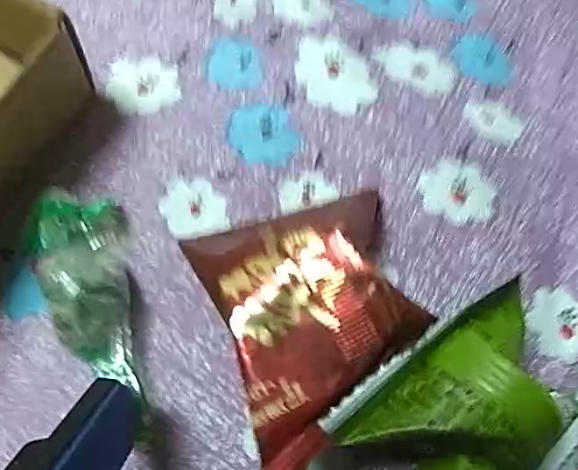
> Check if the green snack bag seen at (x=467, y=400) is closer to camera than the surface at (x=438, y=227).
yes
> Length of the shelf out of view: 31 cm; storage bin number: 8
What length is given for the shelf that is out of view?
The shelf's length is given as 31 cm.
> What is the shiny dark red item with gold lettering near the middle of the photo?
A small snack or candy packet
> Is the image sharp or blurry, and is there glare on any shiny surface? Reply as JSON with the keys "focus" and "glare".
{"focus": "blurry", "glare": true}
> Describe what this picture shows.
A dark red packet, a bright green packet and a green twisted wrapper lie on a purple fabric with white and blue flowers, with part of a cardboard box in the corner.
